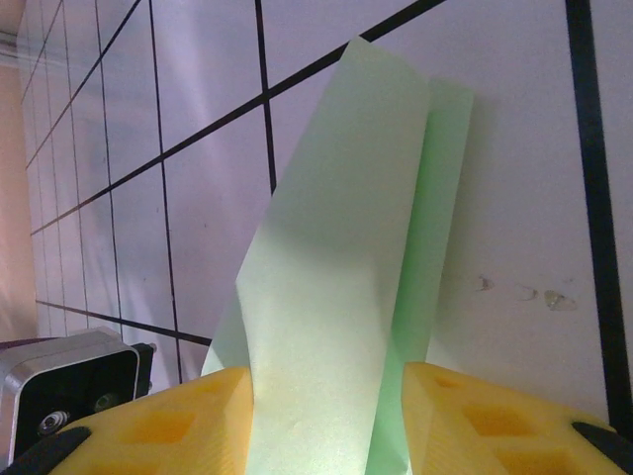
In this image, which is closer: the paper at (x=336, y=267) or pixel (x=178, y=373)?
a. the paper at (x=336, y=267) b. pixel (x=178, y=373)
a.
